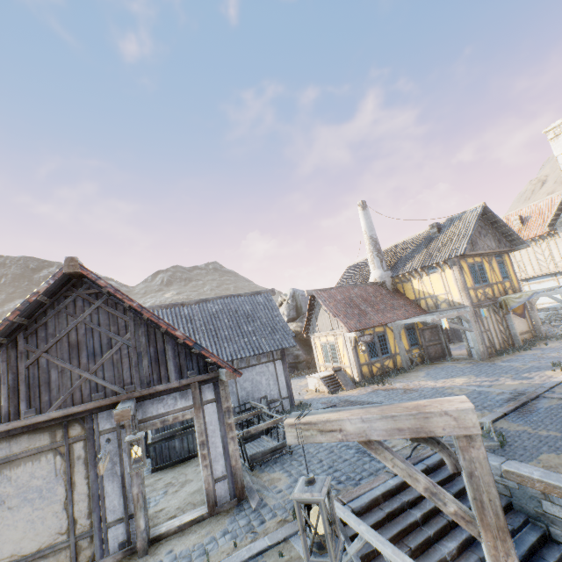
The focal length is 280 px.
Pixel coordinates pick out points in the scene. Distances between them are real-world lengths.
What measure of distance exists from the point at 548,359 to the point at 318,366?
11.8m

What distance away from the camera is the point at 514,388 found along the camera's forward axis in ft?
34.2

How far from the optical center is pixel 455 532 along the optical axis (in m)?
5.54

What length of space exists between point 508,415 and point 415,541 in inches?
213

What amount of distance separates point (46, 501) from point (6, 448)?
129cm

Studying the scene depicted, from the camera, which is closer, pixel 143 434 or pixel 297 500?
pixel 297 500

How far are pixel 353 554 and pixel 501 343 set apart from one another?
56.5 ft

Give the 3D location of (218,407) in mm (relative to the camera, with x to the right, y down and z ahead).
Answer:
(-1562, 3136, 6992)

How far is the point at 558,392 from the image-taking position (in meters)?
9.27

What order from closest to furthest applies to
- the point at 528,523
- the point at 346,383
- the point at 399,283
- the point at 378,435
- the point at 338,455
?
the point at 378,435 < the point at 528,523 < the point at 338,455 < the point at 346,383 < the point at 399,283

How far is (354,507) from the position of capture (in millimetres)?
5691

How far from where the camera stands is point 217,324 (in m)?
13.2

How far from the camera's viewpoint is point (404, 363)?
1666 centimetres

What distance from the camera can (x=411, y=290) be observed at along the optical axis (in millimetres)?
19266

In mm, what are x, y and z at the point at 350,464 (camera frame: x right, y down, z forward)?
(1851, 4854, 7449)

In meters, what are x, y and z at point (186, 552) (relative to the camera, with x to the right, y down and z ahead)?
(-1.82, 5.25, 5.43)

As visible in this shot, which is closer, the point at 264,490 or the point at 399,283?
the point at 264,490

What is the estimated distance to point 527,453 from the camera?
6426 mm

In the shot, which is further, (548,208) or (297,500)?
(548,208)

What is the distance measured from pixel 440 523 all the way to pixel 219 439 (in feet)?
16.2

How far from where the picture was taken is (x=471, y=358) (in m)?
16.1

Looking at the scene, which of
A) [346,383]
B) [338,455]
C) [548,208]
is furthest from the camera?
[548,208]

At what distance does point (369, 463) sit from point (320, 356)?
36.7 feet
